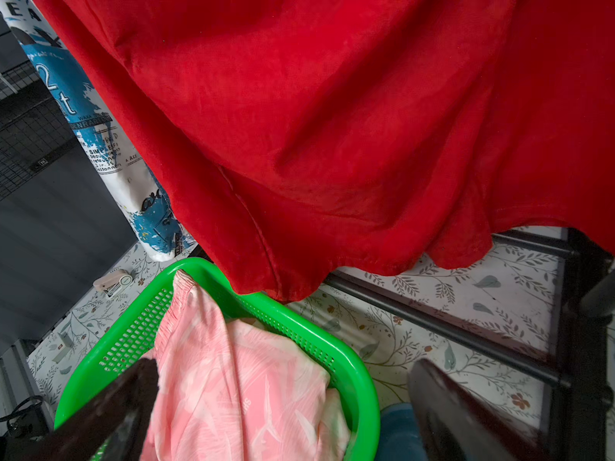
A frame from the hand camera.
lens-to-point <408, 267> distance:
35cm
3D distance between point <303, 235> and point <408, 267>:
15cm
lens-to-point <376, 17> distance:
15cm
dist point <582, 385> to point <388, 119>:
30cm
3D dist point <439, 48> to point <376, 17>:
6cm
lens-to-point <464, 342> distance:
32cm
